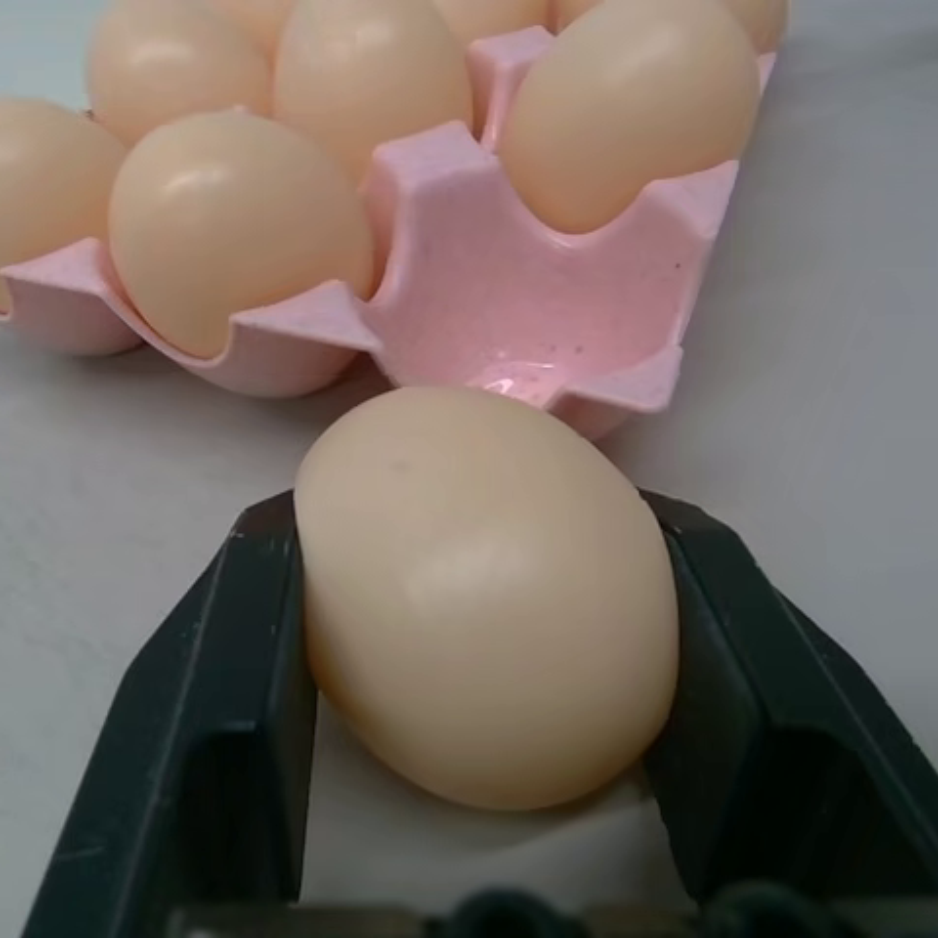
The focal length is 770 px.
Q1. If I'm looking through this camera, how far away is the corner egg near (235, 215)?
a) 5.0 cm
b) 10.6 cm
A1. b) 10.6 cm

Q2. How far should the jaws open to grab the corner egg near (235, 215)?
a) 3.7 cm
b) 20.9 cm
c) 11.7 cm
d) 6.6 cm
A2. a) 3.7 cm

